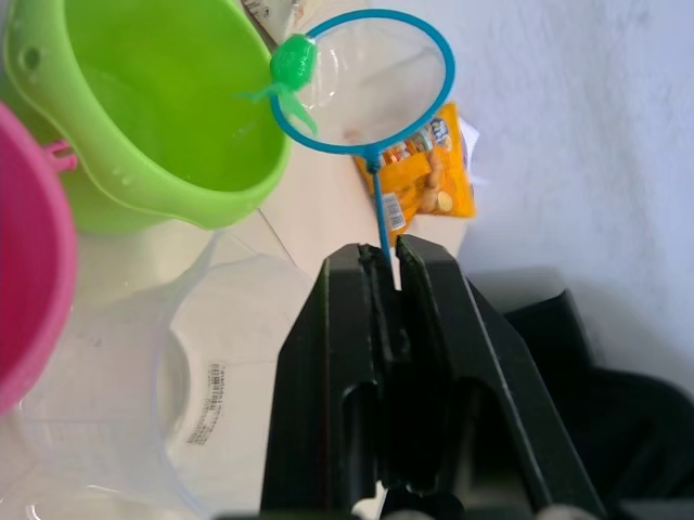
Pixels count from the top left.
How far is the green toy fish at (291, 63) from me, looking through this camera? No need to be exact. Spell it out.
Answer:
Seventeen centimetres
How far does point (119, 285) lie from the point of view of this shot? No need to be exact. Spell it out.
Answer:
Twenty-one centimetres
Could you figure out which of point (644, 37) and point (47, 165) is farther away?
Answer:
Point (644, 37)
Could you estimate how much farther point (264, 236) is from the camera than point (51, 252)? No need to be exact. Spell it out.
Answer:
Nineteen centimetres
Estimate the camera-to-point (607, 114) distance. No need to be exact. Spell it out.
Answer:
Fifty-eight centimetres
